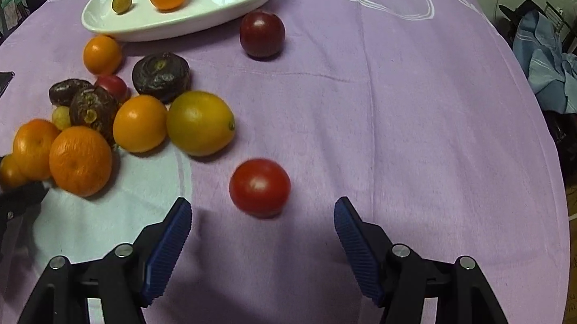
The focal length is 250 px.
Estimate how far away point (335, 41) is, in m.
0.21
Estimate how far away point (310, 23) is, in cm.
22.8
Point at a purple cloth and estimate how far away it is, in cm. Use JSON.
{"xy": [393, 101], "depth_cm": 17.2}
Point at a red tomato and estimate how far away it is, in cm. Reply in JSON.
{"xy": [261, 186], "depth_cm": 11.3}
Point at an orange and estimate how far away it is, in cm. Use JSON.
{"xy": [81, 155], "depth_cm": 11.6}
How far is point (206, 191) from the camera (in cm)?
14.0
